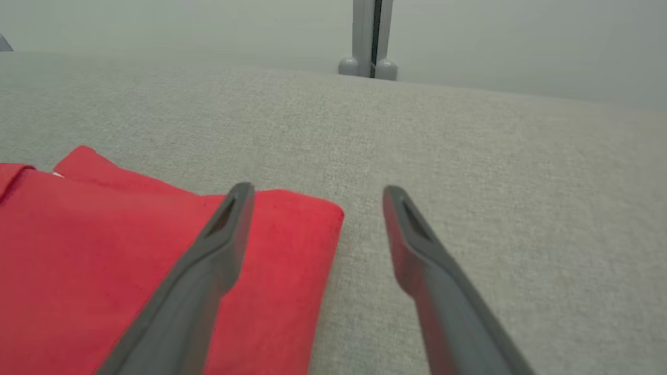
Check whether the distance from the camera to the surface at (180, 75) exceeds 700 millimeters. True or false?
False
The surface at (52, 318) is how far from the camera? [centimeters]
About 13.0 centimeters
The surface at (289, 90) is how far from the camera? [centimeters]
About 31.4 centimeters
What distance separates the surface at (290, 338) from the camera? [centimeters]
About 13.0 centimeters
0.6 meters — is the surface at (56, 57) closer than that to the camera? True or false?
True
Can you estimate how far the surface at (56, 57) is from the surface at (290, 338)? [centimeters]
About 48.9 centimeters
